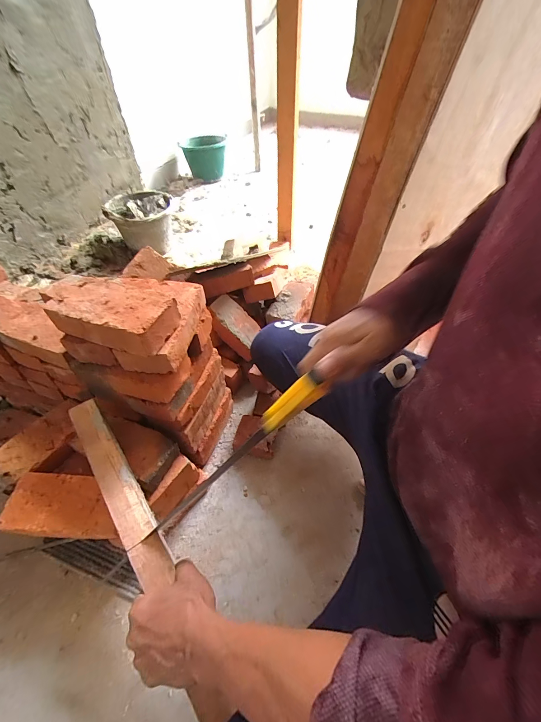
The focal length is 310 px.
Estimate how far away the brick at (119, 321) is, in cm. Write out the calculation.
Edges: (43, 309), (180, 318)
Physical size ≈ 18.7 cm
Apparent size = √((180 − 43)² + (318 − 309)²) = 137 px
Depth = focal length × physical size ÷ apparent size = 310 × 18.7 ÷ 137 = 42.3 cm
